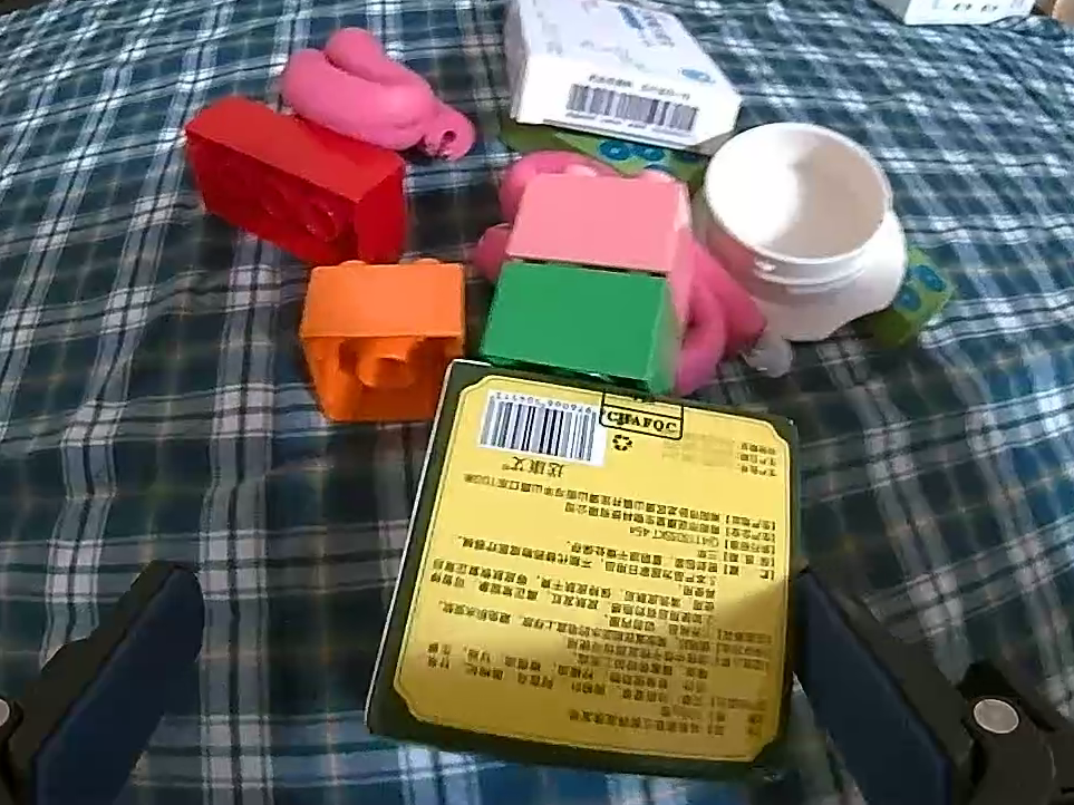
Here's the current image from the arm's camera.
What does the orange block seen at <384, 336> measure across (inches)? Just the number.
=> 1.3
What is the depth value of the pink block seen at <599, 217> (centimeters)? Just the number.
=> 12.6
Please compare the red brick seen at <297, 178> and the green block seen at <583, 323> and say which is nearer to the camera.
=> green block
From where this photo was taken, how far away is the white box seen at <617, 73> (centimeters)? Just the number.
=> 17.3
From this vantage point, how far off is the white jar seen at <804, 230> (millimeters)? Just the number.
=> 155
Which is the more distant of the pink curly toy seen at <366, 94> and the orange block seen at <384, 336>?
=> pink curly toy
